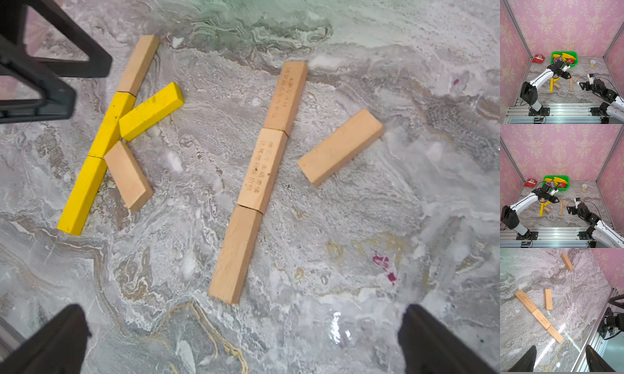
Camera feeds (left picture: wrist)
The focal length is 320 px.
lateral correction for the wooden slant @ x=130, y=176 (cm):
13.0 left
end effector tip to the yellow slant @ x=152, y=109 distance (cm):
34.2
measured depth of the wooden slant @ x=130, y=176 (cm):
37.9
